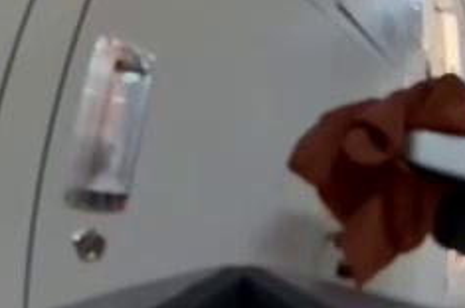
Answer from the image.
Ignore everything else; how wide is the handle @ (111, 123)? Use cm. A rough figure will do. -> 4 cm.
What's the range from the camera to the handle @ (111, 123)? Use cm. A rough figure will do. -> 18 cm.
